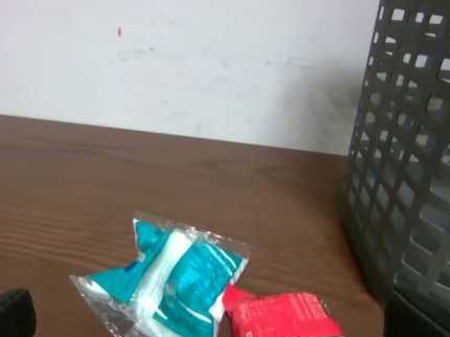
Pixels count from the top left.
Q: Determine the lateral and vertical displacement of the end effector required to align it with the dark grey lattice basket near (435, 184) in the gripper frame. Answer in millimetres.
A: right: 162 millimetres, down: 25 millimetres
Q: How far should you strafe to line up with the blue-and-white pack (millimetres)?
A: left: 27 millimetres
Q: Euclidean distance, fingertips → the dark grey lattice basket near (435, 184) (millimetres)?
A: 212 millimetres
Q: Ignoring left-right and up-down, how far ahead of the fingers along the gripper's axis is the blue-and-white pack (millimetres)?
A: 102 millimetres
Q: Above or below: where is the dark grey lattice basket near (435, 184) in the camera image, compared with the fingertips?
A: above
